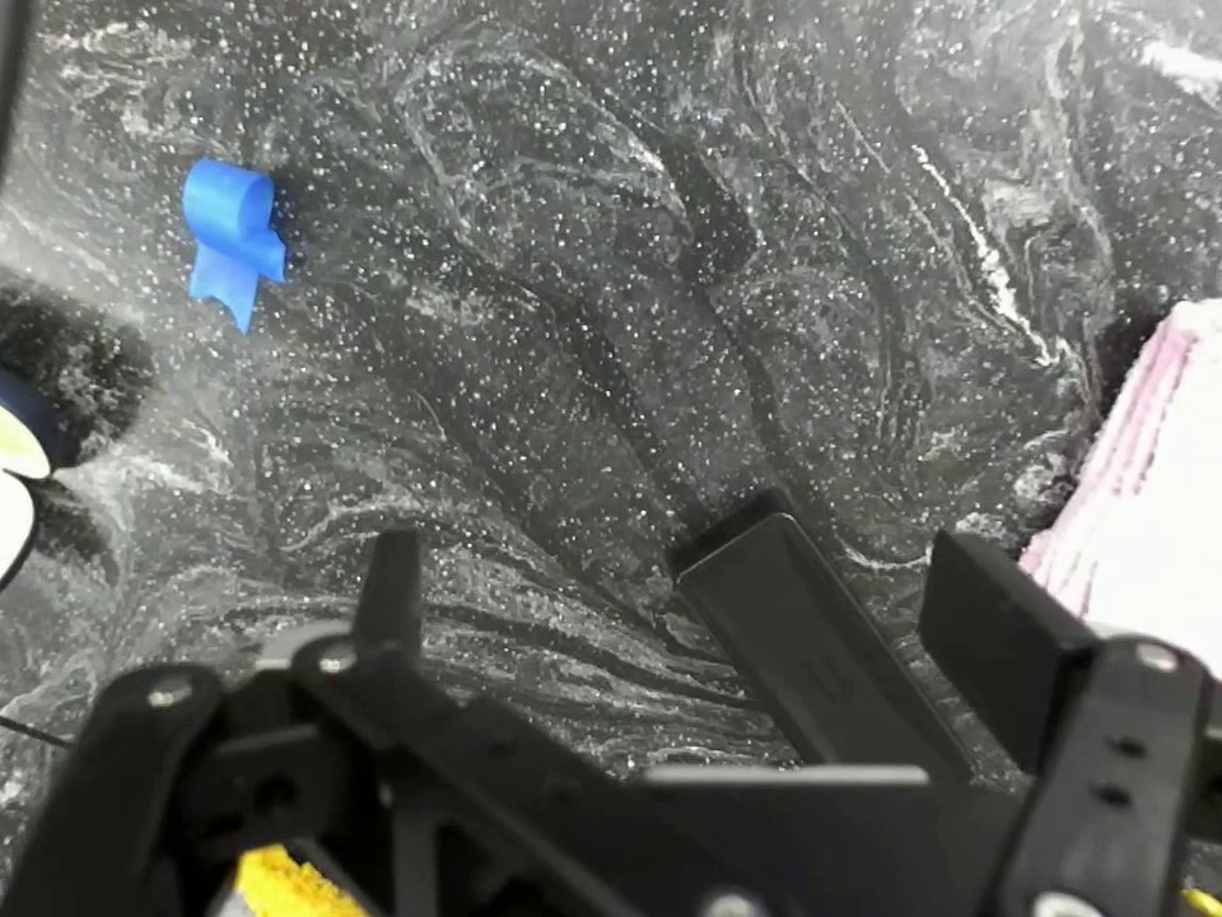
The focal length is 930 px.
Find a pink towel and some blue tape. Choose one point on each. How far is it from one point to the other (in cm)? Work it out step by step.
Pink towel: pixel (1169, 552), depth ≈ 30.9 cm
Blue tape: pixel (241, 252), depth ≈ 32.8 cm
Difference across the image ≈ 32.8 cm
Depth difference = 32.8 - 30.9 = 1.9 cm
Straight-line distance = √(difference across the image² + depth difference²) = √(32.8² + 1.9²) = 32.9 cm
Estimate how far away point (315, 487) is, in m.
0.36
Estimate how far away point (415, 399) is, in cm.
34.9
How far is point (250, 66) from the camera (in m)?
0.32
